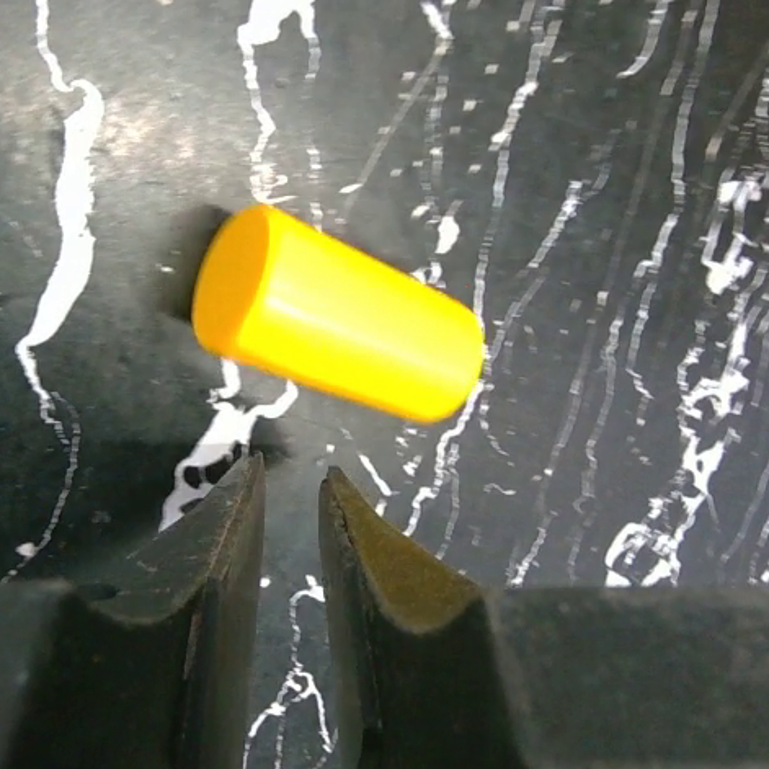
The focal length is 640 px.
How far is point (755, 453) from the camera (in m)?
0.284
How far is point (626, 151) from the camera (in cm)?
18.6
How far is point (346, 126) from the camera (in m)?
0.140
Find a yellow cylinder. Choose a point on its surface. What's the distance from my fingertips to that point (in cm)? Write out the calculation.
Where the fingertips would meet: at (288, 477), depth ~ 14.9 cm
Yellow cylinder: at (293, 302), depth ~ 11.3 cm
Forward = object depth - fingertip depth = 11.3 - 14.9 = -3.6 cm
Right of the fingertips ~ 0.1 cm
Down from the fingertips ~ -3.5 cm
Distance = sqrt(forward**2 + right**2 + down**2) = sqrt((-3.6)**2 + 0.1**2 + (-3.5)**2) = 5.0 cm
